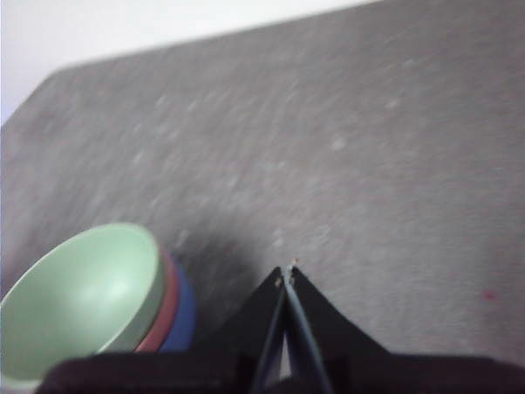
Would the horizontal pixel coordinate of the centre be larger than that of the green bowl at pixel x=88, y=300?
Answer: Yes.
If a printed copy of the photo were rotated by 180 degrees once, where would the blue bowl at pixel x=179, y=337 be, left or right?
Answer: Right.
For someone facing the lens head-on, which arm, left or right, could reach the green bowl at pixel x=88, y=300 without crossing their body?
Answer: Right.
